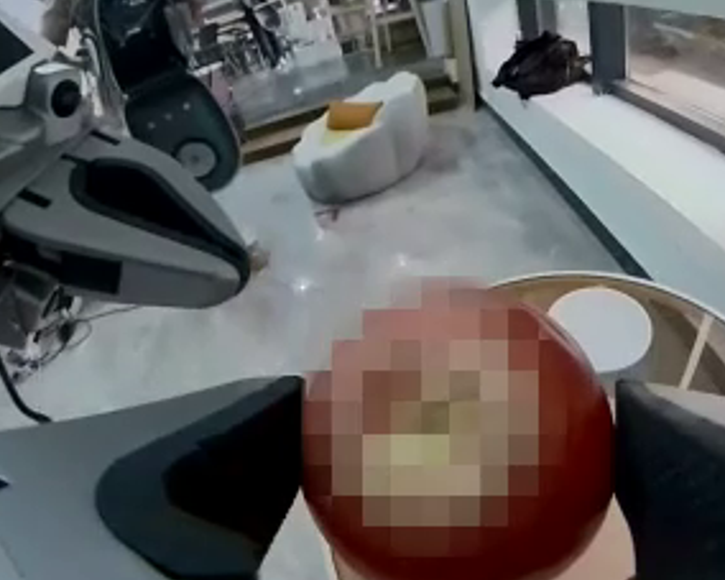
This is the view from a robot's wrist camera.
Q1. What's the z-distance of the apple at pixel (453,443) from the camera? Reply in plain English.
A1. I'd estimate 2.7 inches.

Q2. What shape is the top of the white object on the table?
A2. Round

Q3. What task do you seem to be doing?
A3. Gripping and holding a piece of fruit

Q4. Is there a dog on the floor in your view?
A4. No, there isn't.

